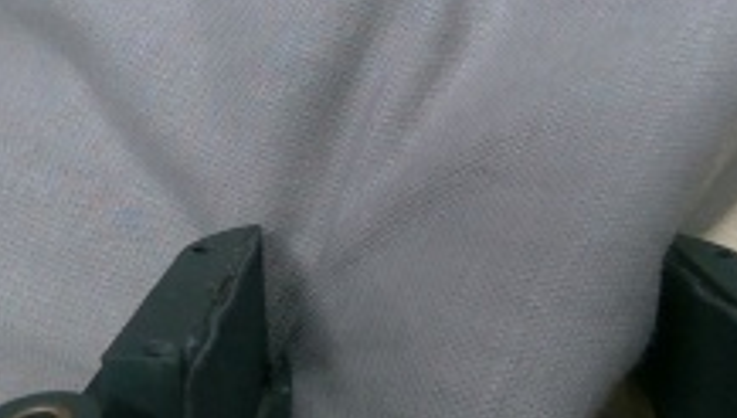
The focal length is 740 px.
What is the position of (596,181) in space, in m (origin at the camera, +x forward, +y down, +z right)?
(0.080, -0.003, 0.025)

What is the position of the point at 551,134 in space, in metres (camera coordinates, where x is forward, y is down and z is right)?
(0.084, -0.008, 0.021)

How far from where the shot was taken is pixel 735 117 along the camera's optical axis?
3.21 inches

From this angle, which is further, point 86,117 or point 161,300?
point 86,117

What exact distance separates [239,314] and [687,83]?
0.056m

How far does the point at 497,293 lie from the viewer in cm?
7.9

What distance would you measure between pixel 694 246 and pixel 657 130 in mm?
16

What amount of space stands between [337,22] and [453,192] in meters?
0.030

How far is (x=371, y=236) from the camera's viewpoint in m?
0.090

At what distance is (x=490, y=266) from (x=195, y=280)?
0.032m

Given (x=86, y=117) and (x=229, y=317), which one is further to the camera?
(x=86, y=117)

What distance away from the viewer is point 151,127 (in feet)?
0.337

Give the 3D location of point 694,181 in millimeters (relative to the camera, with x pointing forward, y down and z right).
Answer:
(81, -3, 36)

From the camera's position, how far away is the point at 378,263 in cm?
8.8

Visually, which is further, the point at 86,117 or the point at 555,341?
the point at 86,117

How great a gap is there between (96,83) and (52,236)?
0.080 feet

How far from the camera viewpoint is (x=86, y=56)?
11.3cm

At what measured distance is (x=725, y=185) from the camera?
95 mm

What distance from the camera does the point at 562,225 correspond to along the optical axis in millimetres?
79

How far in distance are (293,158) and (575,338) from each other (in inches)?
1.71

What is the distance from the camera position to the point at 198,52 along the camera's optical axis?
104 mm
